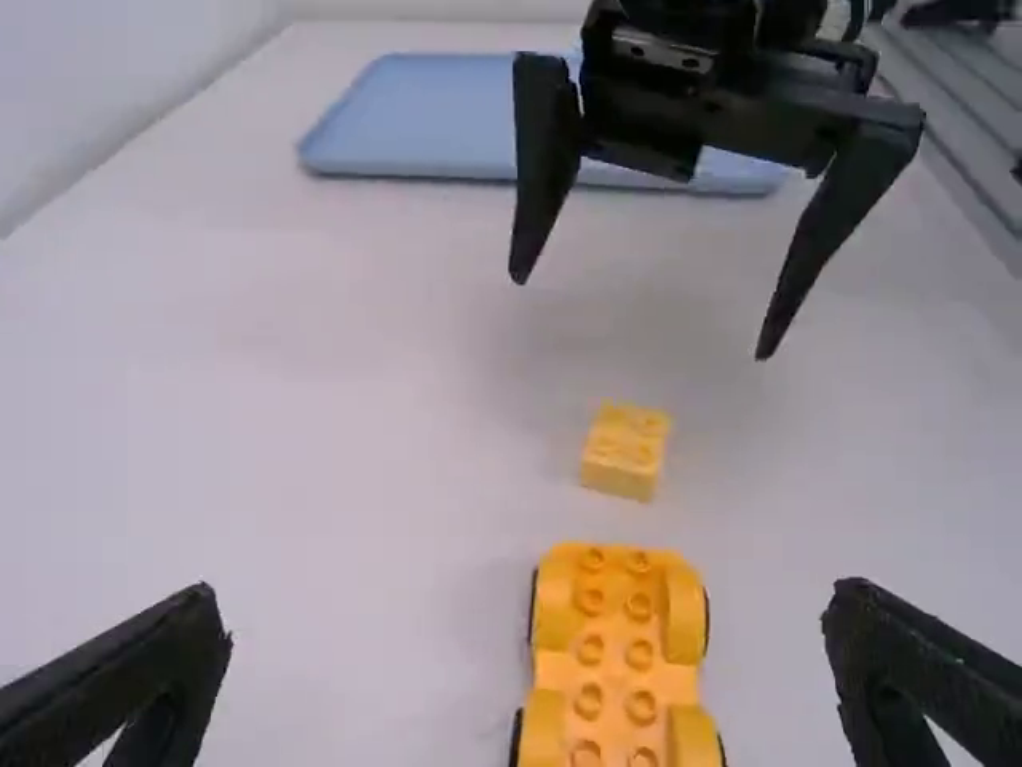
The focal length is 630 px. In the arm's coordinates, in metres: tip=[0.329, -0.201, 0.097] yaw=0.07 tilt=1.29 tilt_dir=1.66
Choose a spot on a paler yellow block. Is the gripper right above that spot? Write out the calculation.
Paler yellow block: at (618, 623)
Where the gripper would land: below the image
Gap right in the image ≈ 0.023 m
Gap up in the image ≈ 0.054 m
Image right, in the arm's axes = (cos(yaw), sin(yaw)) = (cos(0.07), sin(0.07)) = (0.998, 0.070)
Image up, in the arm's axes = (-sin(yaw), cos(yaw)) = (-0.070, 0.998)
Move = gap right · image right + gap up · image up = 0.023 · (0.998, 0.070) + 0.054 · (-0.070, 0.998) = (0.019, 0.056) m
Goal = tip + move = (0.329, -0.201) + (0.019, 0.056) = (0.348, -0.145) m
Distance to move = √(0.019² + 0.056²) = 0.059 m
Lined up (within 0.02 m)? 0.059 ≥ 0.02, so no
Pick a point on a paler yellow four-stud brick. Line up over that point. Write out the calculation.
Paler yellow four-stud brick: at (623, 456)
Where the gripper would land: below the image
Gap right in the image ≈ 0.033 m
Gap up in the image ≈ 0.126 m
Image right, in the arm's axes = (cos(yaw), sin(yaw)) = (cos(0.07), sin(0.07)) = (0.998, 0.070)
Image up, in the arm's axes = (-sin(yaw), cos(yaw)) = (-0.070, 0.998)
Move = gap right · image right + gap up · image up = 0.033 · (0.998, 0.070) + 0.126 · (-0.070, 0.998) = (0.024, 0.128) m
Goal = tip + move = (0.329, -0.201) + (0.024, 0.128) = (0.353, -0.073) m
Distance to move = √(0.024² + 0.128²) = 0.130 m
Already lined up (within 0.02 m)? 0.130 ≥ 0.02, so no
